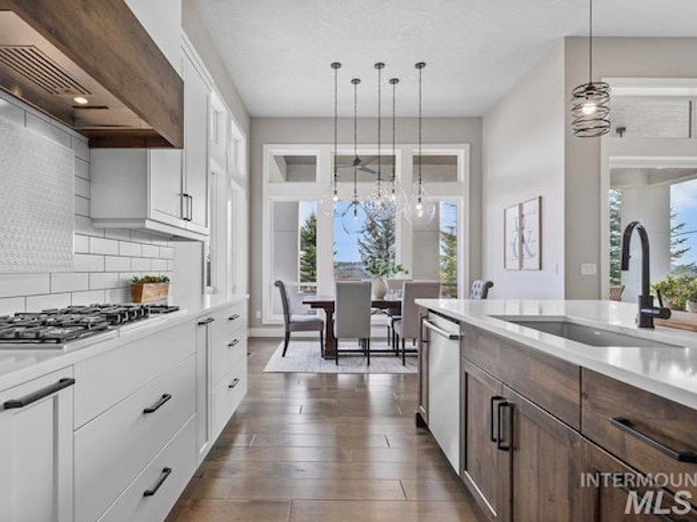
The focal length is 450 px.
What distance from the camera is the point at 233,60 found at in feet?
16.6

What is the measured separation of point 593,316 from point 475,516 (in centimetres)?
100

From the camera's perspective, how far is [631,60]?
485 cm

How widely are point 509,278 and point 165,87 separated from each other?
510 centimetres

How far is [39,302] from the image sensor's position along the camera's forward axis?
5.71ft

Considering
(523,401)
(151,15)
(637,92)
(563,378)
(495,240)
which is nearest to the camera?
(563,378)

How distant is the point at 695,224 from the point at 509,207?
1.90 meters

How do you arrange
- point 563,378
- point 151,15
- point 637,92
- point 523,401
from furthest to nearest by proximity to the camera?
point 637,92, point 151,15, point 523,401, point 563,378

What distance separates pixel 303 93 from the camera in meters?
6.02

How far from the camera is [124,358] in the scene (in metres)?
1.31

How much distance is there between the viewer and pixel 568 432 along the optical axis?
1.18 metres

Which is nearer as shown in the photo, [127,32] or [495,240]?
[127,32]

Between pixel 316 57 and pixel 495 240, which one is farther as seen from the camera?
pixel 495 240

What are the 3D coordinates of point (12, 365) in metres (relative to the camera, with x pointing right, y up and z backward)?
(-0.68, -0.21, -0.87)

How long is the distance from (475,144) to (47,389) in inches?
277

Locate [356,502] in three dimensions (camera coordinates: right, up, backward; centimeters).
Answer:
(3, -111, -204)

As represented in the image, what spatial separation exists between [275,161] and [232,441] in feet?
16.9

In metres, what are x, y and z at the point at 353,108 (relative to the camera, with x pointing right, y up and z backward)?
(0.07, 2.21, -6.58)

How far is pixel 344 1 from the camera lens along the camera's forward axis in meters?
3.99

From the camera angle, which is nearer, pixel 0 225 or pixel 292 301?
pixel 0 225

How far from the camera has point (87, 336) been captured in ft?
3.90

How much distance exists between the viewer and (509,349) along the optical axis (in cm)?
158

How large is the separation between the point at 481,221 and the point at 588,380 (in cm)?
623
